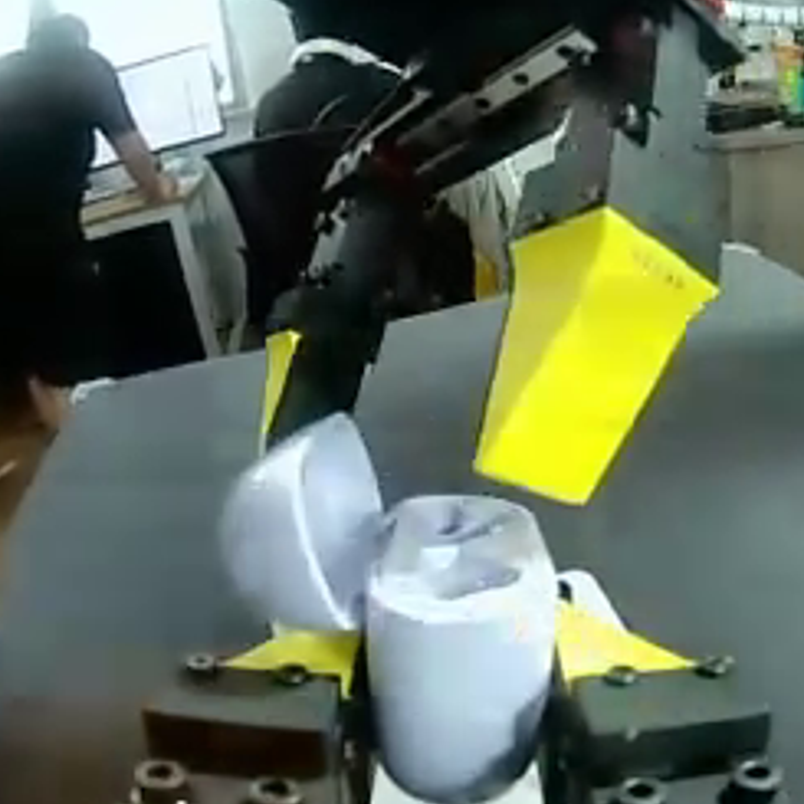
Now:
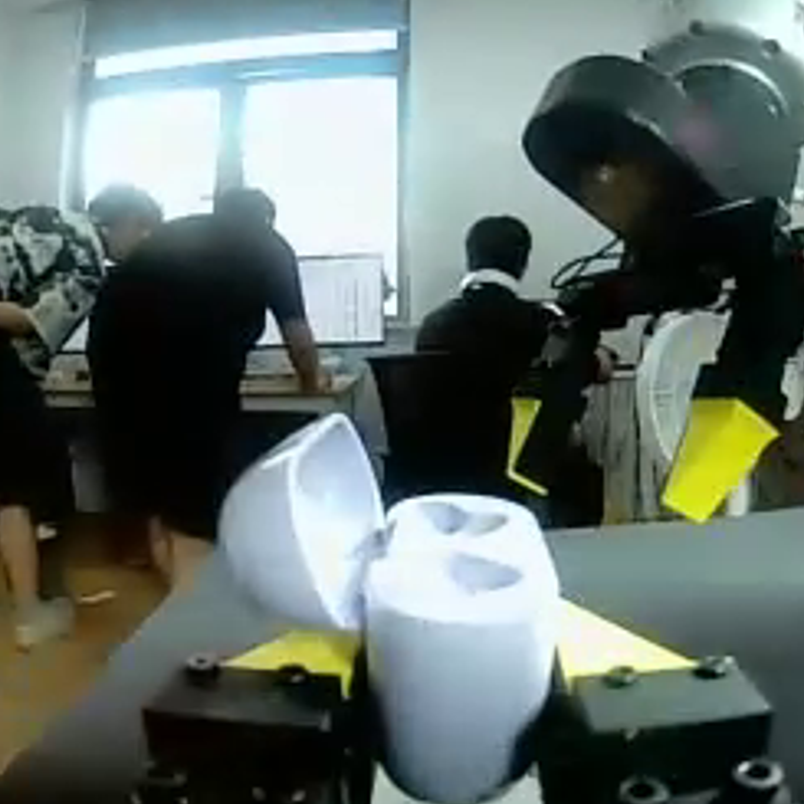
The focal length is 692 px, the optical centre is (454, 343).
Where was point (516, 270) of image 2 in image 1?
[348, 36]
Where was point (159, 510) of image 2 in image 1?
[32, 370]
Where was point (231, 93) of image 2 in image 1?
out of view
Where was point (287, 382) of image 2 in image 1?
[130, 198]
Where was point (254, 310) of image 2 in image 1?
[83, 138]
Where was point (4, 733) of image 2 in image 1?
out of view
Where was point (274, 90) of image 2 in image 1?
out of view
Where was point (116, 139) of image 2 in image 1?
out of view
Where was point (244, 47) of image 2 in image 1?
out of view
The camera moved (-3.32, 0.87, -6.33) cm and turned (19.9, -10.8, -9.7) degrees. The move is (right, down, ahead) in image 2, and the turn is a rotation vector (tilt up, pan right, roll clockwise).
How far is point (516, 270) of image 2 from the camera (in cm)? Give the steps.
In image 1: (348, 36)
Lens distortion: too large to triangulate
Estimated depth ≈ 199.8 cm
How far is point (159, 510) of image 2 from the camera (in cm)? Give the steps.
In image 1: (32, 370)
Lens distortion: too large to triangulate
Estimated depth ≈ 149.6 cm
